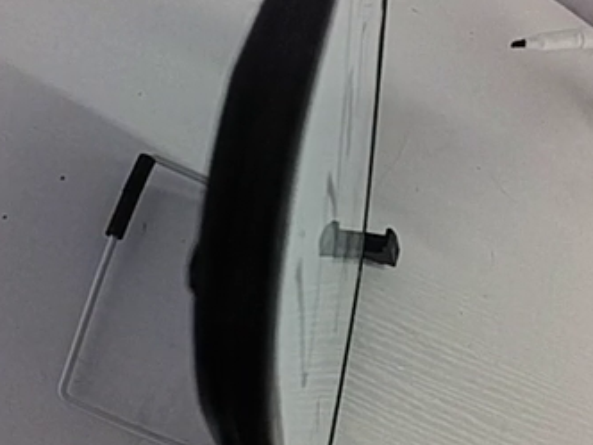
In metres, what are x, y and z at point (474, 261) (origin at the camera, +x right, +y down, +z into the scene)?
(0.127, 0.029, 0.423)

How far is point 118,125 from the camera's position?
0.374 meters

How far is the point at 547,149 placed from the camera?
1.660ft

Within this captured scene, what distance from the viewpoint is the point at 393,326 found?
38.0 cm

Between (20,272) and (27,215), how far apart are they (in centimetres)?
3.6

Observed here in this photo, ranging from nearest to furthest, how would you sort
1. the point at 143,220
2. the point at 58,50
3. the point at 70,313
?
the point at 70,313
the point at 143,220
the point at 58,50

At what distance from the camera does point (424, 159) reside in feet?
1.470

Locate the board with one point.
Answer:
(256, 227)

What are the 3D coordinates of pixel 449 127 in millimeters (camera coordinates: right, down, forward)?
(123, -75, 473)

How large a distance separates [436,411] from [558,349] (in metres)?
0.120

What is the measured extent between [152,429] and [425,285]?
0.201m

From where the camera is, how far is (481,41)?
0.540m

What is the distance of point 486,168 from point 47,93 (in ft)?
1.089

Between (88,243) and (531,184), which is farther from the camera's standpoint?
(531,184)

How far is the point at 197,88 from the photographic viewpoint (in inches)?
16.03

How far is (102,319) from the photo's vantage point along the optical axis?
1.052 feet

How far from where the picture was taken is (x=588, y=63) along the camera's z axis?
59.7cm

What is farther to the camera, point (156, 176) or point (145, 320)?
point (156, 176)
